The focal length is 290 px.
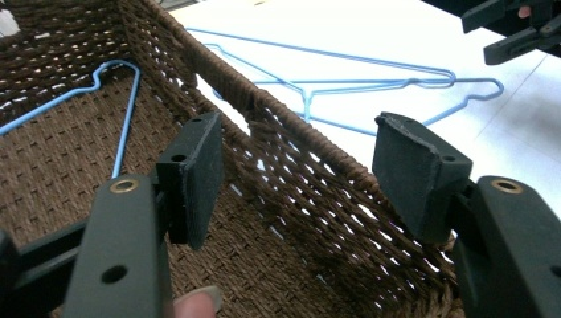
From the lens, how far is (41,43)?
27.4cm

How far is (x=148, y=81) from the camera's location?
0.33 metres

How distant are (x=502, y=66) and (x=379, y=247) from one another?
1.435 feet

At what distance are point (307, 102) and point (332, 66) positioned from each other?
87 mm

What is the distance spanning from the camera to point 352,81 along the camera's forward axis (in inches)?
14.96

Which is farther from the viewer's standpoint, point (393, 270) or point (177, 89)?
point (177, 89)

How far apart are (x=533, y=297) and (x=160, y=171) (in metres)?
0.08

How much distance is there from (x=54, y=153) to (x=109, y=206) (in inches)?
10.26

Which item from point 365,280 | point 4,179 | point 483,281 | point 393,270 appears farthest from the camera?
point 4,179

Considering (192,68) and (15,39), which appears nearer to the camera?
(192,68)

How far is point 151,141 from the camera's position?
0.928ft

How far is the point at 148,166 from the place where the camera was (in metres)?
0.26

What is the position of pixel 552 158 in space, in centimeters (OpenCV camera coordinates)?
(30.8, -0.1, 32.4)

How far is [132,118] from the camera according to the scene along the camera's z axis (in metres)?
0.30

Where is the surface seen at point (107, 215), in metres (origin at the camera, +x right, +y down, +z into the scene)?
(-0.039, 0.013, 0.064)

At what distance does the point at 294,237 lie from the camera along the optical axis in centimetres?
22.7

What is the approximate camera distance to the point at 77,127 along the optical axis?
284 mm

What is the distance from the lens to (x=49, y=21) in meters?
0.27

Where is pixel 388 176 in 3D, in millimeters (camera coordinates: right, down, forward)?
(40, 7, 106)

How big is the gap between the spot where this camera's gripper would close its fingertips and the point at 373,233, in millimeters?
77

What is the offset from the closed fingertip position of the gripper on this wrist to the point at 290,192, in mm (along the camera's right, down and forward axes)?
(2, 27, 87)

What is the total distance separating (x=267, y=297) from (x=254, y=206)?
0.243 feet

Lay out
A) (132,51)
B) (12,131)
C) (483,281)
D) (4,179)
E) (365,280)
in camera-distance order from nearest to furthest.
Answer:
(483,281)
(365,280)
(4,179)
(12,131)
(132,51)

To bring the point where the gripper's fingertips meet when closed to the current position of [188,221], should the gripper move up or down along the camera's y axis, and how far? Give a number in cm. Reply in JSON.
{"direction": "down", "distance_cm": 2.3}

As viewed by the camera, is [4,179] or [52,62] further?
[52,62]

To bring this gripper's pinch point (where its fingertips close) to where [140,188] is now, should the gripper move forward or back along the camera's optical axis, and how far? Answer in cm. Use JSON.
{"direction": "back", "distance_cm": 3.5}

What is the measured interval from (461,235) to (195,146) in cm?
7.9
